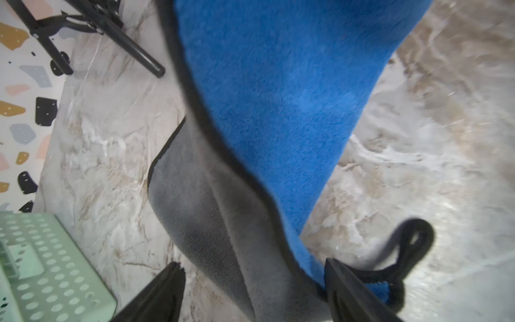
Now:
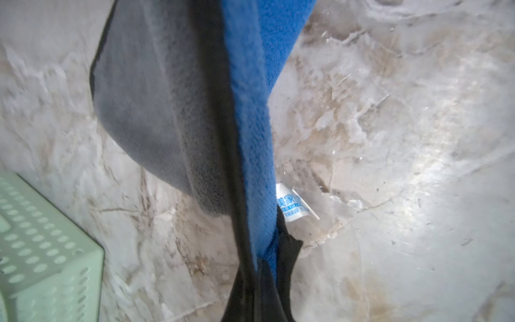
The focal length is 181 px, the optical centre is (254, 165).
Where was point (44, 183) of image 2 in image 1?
[78, 228]
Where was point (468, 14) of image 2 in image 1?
[427, 168]
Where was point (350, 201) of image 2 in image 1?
hidden
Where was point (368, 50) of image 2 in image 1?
[360, 177]
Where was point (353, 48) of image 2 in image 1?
[350, 173]
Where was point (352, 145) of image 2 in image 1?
[351, 244]
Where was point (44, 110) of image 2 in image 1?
[98, 168]
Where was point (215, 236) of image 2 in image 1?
[229, 307]
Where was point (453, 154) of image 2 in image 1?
[431, 266]
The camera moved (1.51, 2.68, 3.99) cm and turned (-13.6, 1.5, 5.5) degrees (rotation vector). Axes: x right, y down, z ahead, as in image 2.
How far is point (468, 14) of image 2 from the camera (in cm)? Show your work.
Match in image 1: (427, 168)
Lens distortion: small, but non-square pixels can throw off triangulation
Estimated depth ≈ 8.5 cm
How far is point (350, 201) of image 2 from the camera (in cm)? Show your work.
Match in image 1: hidden, so can't triangulate
Estimated depth ≈ 11.4 cm
